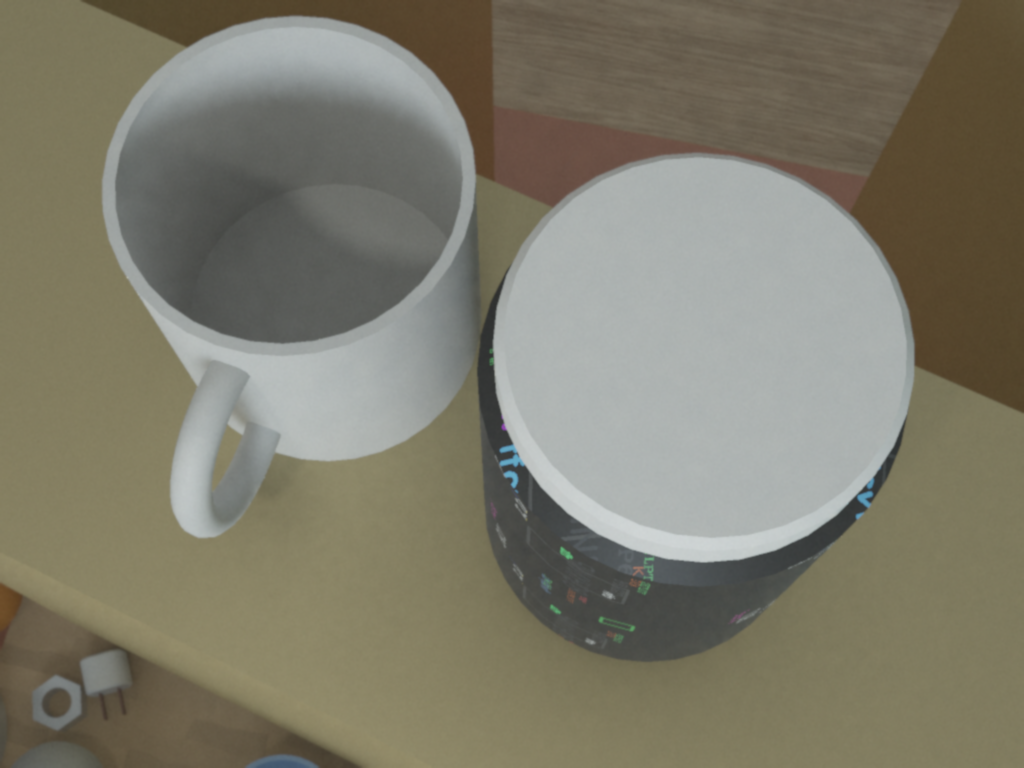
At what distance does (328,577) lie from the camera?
0.42 m

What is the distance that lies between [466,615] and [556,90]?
1766 millimetres

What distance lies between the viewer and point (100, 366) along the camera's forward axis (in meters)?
0.44

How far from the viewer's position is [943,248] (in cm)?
68.4

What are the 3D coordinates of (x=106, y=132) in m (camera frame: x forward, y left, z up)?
(0.463, 0.125, 0.078)

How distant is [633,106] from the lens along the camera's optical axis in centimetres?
210.8

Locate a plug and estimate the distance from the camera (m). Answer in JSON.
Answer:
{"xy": [106, 676], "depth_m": 1.006}

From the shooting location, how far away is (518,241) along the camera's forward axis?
0.45m

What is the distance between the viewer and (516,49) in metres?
2.13

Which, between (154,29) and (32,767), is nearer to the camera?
(154,29)

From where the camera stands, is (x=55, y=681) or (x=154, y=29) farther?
(x=55, y=681)

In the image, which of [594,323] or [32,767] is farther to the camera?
[32,767]

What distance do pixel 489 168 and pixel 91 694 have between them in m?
0.44

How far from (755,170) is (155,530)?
211 mm

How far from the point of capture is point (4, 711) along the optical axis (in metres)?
1.02

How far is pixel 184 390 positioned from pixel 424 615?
97 millimetres

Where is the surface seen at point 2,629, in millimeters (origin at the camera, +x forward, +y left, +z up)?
(1010, 344, -166)

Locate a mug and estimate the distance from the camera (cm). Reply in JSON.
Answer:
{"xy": [295, 244], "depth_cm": 44.7}

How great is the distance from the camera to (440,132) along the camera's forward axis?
380 mm
